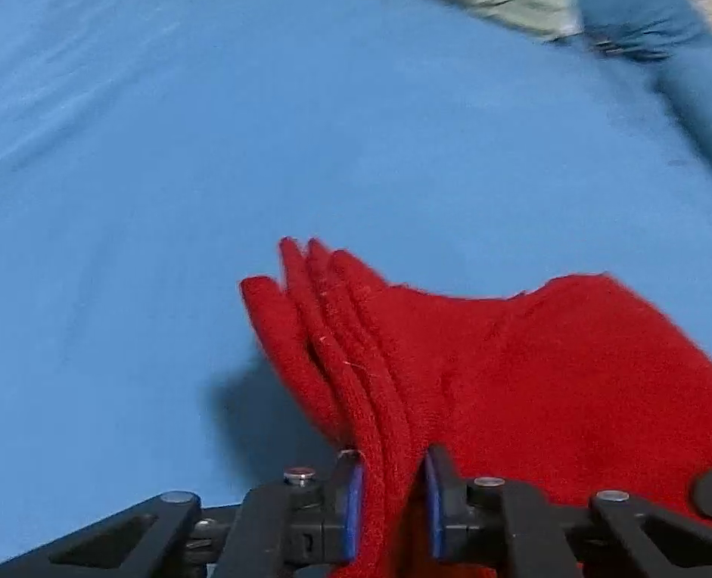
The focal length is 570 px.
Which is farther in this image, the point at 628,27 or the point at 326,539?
the point at 628,27

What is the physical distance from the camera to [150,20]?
0.47 m

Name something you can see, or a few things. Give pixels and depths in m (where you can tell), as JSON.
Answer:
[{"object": "blue bed sheet", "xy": [64, 169], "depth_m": 0.298}, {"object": "red knit garment", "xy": [525, 380]}]

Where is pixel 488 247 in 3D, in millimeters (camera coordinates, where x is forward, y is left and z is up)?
(390, -94, 31)

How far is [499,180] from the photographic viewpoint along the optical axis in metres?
0.47

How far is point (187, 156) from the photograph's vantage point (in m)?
0.34

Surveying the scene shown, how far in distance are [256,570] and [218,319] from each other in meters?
0.20

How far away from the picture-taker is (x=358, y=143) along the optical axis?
16.98 inches

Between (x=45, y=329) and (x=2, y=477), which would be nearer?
(x=2, y=477)

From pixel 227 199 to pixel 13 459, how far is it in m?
0.20

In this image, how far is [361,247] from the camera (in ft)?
1.11

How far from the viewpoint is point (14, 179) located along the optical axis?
27.6cm

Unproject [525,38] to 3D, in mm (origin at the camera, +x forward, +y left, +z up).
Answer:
(925, -304, 469)

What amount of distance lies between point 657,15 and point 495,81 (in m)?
0.79

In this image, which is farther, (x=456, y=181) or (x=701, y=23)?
(x=701, y=23)

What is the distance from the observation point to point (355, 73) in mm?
528

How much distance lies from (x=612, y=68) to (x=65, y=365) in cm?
116.2

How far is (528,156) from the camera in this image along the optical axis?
1.748ft
